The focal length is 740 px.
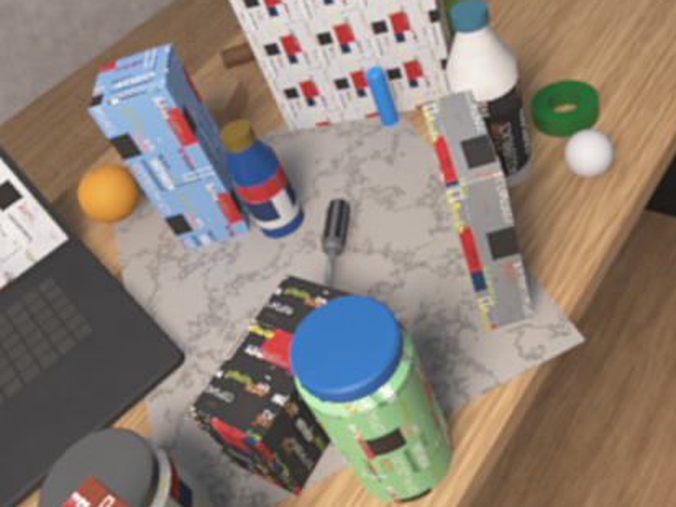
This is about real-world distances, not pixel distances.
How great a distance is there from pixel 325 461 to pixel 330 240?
0.675 feet

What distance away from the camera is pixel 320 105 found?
812 mm

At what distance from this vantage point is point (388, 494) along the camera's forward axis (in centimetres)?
50.8

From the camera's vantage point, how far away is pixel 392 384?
16.82 inches

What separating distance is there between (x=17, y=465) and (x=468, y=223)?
0.43m

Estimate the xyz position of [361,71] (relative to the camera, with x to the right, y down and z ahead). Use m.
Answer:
(0.025, -0.192, 0.770)

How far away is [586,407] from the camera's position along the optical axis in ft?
4.71

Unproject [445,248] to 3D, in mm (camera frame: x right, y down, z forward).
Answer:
(97, -5, 660)

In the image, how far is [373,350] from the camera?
425mm

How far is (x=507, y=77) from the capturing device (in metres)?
0.60

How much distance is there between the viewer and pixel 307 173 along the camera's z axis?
0.79 metres

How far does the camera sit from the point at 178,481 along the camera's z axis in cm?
50.4

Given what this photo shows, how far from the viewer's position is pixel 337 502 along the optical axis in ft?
1.77

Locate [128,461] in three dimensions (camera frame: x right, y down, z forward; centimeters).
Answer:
(-13.4, 13.3, 48.8)
